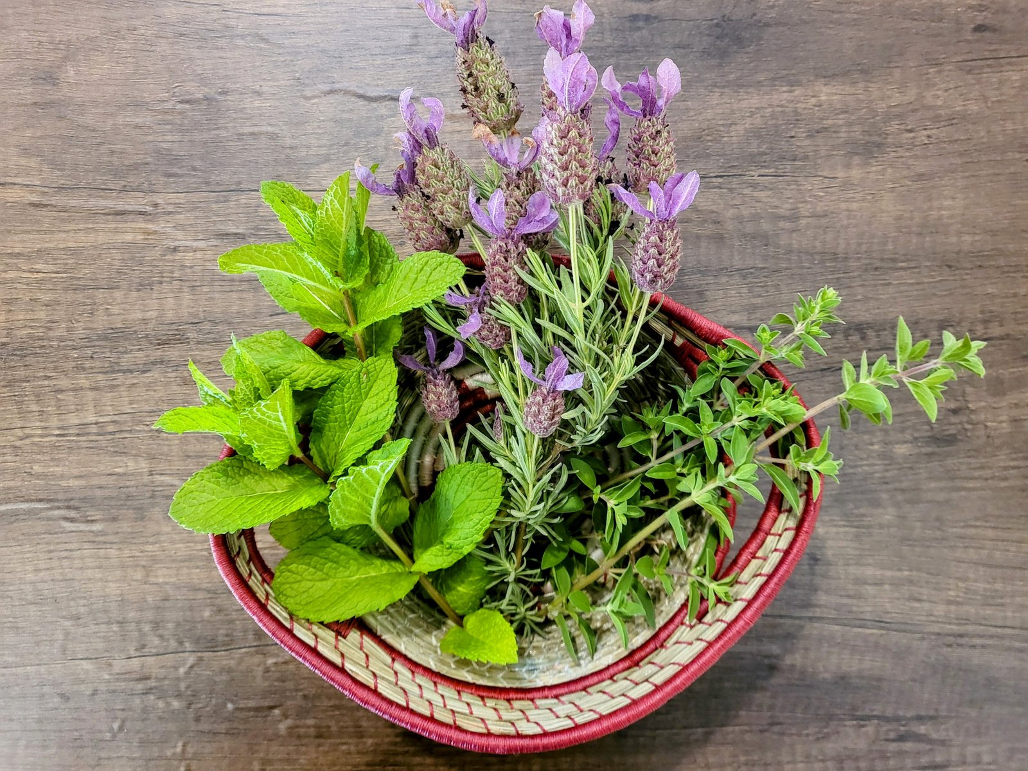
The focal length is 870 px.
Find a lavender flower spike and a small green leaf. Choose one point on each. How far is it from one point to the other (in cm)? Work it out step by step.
Lavender flower spike: at (647, 123), depth ≈ 29.9 cm
Small green leaf: at (243, 495), depth ≈ 30.4 cm
Difference across the image ≈ 19.1 cm
Depth difference = 30.4 − 29.9 = 0.5 cm
Distance = √(difference across the image² + depth difference²) = √(19.1² + 0.5²) = 19.1 cm
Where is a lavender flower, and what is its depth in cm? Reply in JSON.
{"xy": [568, 131], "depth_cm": 27.2}
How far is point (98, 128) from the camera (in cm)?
44.6
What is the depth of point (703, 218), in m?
0.432
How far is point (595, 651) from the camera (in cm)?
36.7
